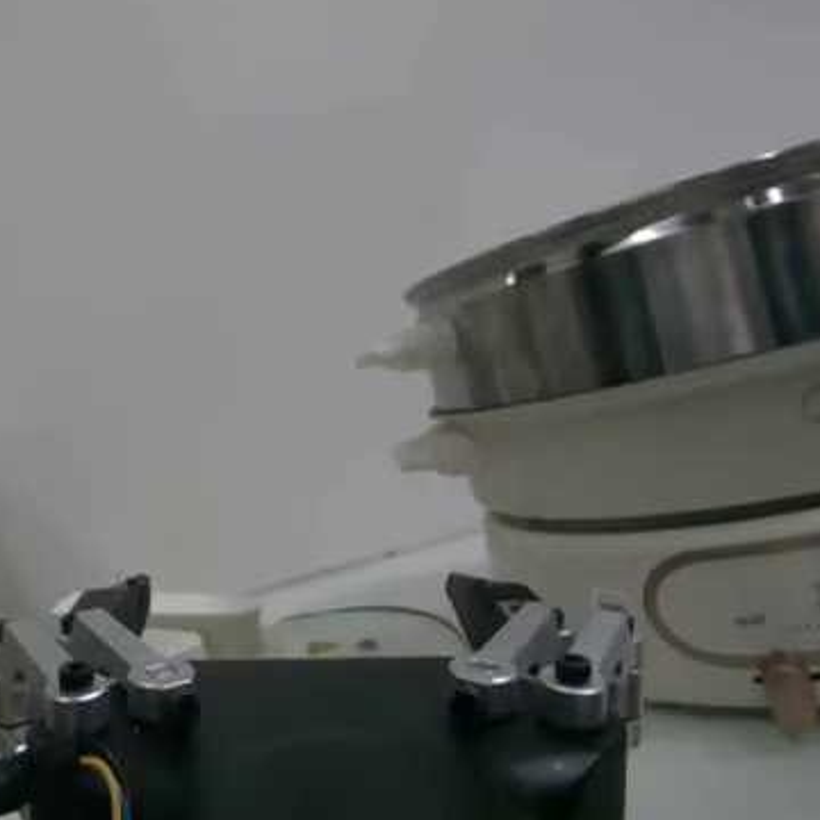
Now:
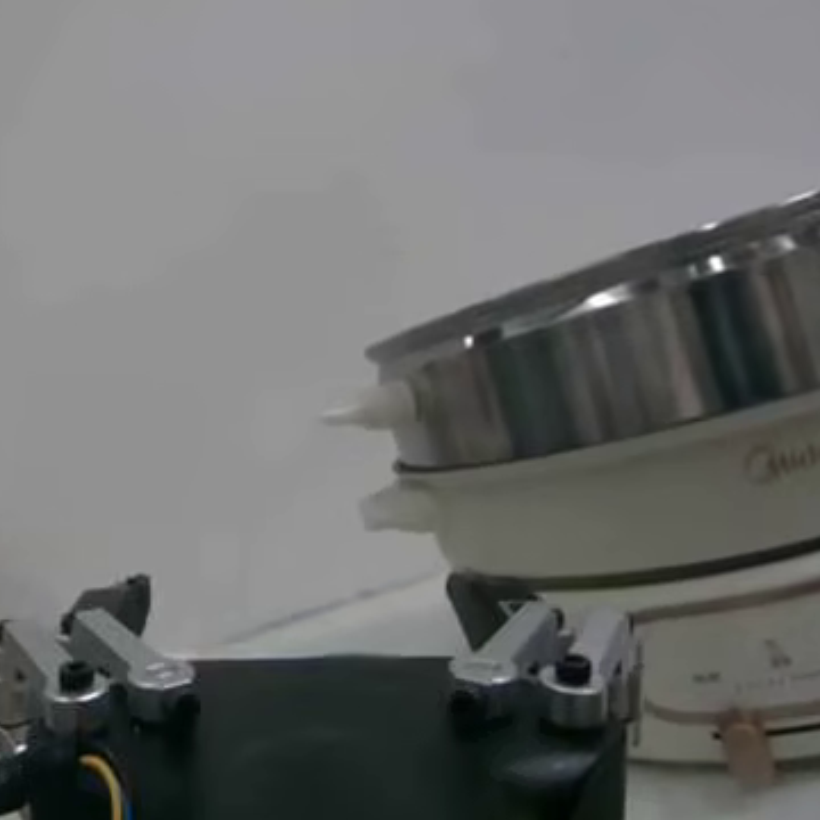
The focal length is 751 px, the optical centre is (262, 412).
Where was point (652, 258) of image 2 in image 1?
[707, 189]
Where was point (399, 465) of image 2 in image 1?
[435, 411]
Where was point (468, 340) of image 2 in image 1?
[510, 277]
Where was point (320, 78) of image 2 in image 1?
[360, 26]
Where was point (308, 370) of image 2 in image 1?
[339, 325]
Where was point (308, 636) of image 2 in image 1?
[331, 591]
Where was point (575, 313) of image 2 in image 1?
[623, 246]
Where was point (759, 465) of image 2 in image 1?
[817, 403]
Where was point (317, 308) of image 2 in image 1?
[350, 263]
